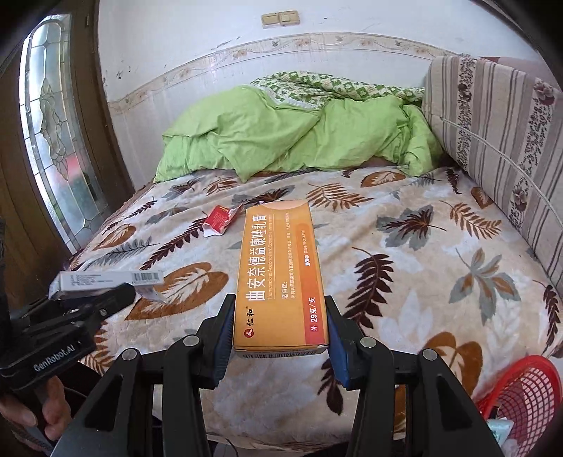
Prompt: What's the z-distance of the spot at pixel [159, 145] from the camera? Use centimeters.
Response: 101 cm

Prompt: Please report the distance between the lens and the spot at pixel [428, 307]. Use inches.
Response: 8 in

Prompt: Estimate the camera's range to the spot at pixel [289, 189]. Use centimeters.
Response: 55 cm

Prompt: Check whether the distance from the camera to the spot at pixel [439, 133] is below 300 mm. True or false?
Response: false

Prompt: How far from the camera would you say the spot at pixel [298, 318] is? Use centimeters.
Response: 10 cm

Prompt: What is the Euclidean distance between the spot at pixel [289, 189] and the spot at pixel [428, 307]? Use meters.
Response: 0.43 m

